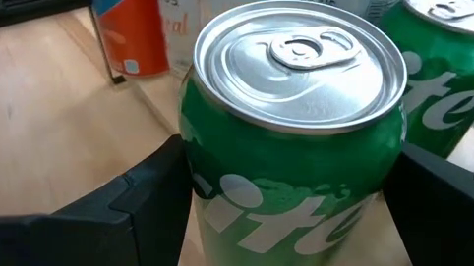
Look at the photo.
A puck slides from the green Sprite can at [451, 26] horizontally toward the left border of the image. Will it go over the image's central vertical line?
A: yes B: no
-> A
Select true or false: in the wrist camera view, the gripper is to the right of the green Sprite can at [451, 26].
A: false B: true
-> A
